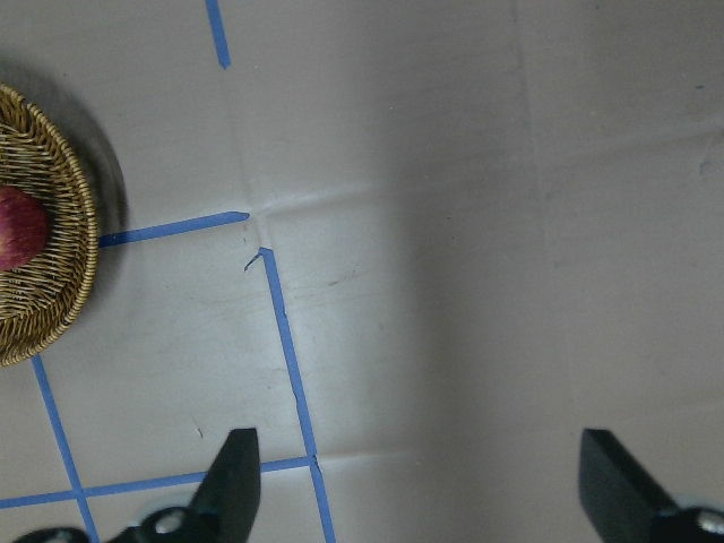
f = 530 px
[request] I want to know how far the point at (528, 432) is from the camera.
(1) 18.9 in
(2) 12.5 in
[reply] (1) 18.9 in
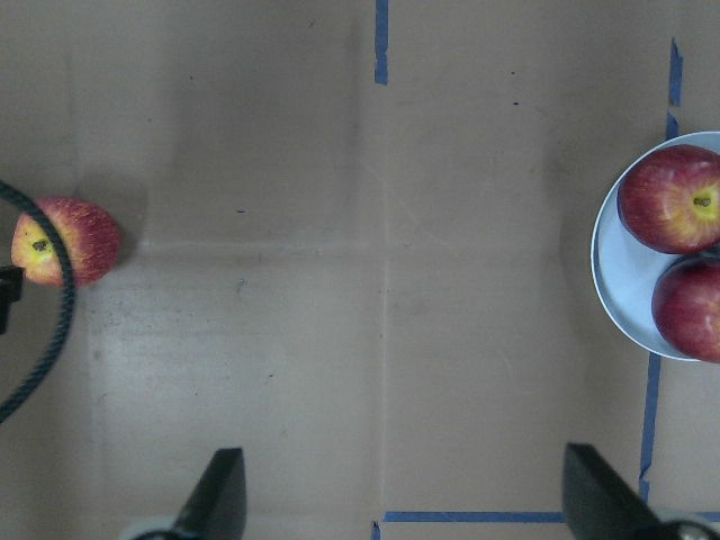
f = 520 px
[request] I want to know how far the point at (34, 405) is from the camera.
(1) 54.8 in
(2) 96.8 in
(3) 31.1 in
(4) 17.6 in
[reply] (4) 17.6 in
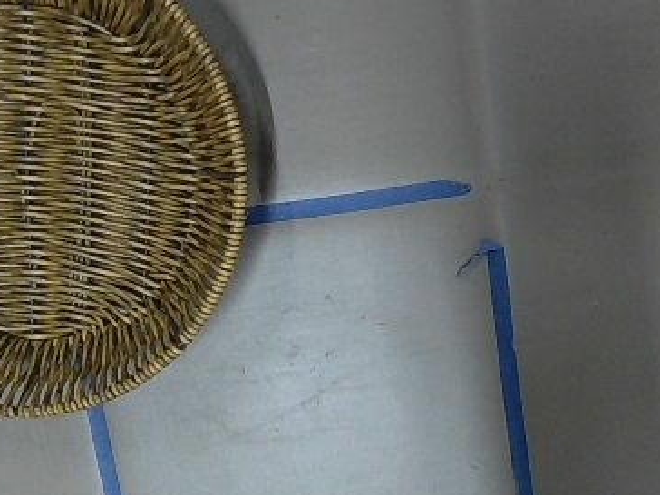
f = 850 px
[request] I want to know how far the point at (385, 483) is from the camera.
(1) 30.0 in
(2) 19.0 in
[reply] (2) 19.0 in
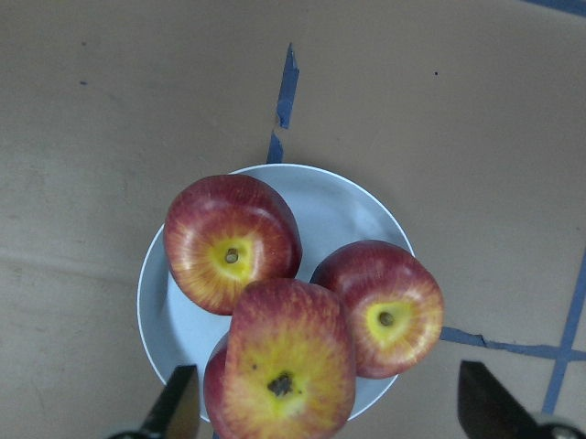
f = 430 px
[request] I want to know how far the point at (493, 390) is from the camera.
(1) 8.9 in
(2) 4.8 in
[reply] (2) 4.8 in
